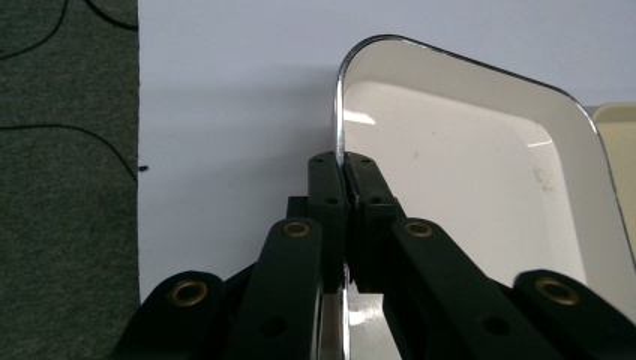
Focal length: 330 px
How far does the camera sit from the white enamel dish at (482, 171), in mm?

About 164 mm.

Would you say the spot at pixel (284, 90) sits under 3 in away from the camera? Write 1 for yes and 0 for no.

0

